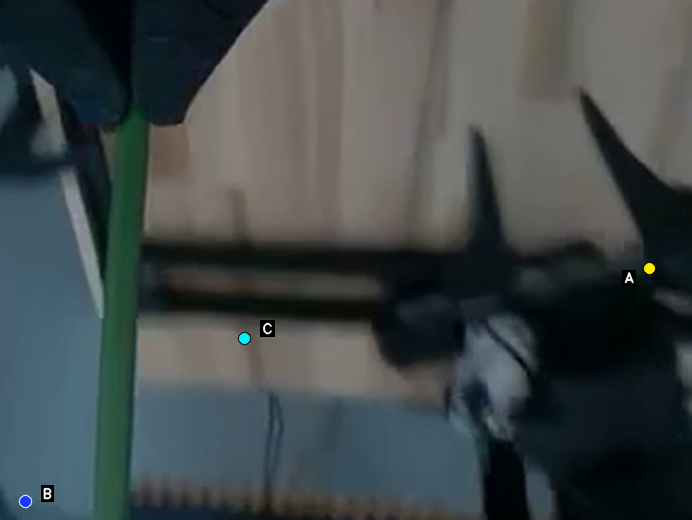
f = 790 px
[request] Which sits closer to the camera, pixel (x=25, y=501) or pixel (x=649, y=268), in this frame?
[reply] pixel (x=649, y=268)
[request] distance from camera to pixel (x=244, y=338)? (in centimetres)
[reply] roughly 67.4cm
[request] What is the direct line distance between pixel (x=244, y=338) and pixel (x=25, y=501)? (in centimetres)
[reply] roughly 217.7cm
